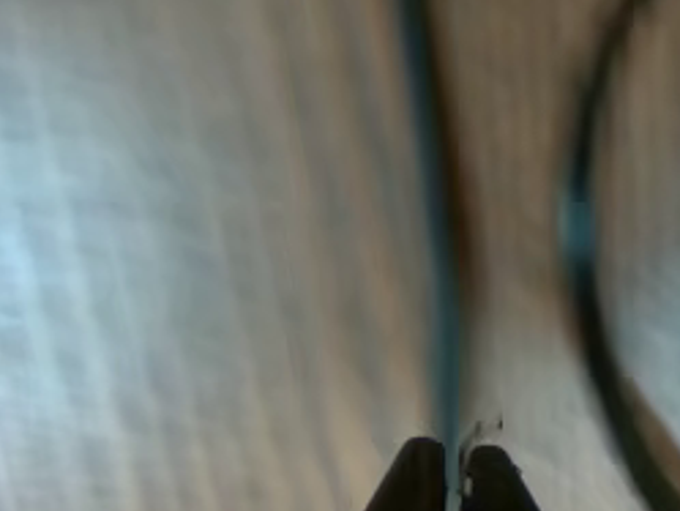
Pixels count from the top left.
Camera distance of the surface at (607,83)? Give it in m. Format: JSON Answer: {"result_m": 0.121}
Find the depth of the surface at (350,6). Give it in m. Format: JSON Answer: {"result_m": 0.124}
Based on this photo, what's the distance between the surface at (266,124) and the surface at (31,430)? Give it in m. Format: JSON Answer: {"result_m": 0.063}
